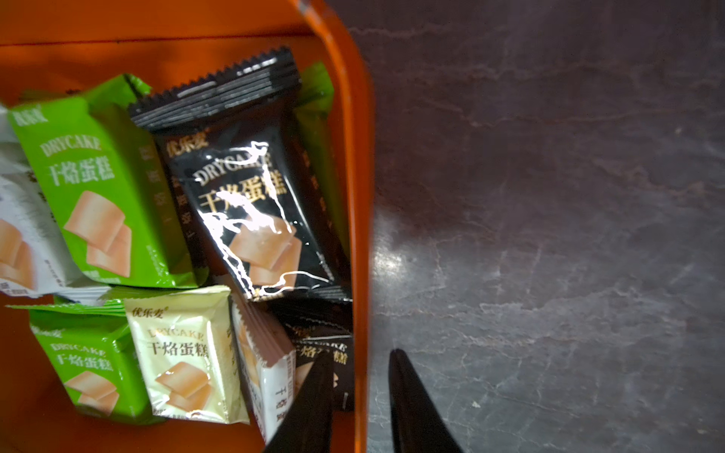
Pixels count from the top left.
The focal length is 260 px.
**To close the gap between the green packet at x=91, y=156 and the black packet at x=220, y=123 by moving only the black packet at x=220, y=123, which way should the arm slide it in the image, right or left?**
left

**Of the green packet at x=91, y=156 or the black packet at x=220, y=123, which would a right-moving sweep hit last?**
the black packet

